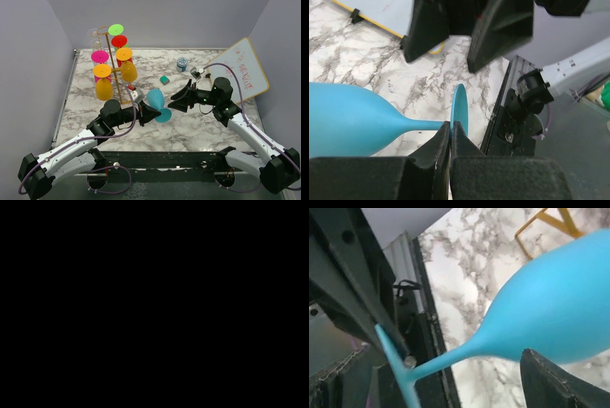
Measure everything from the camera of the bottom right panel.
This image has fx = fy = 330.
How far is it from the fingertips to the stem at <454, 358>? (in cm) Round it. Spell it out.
Five centimetres.
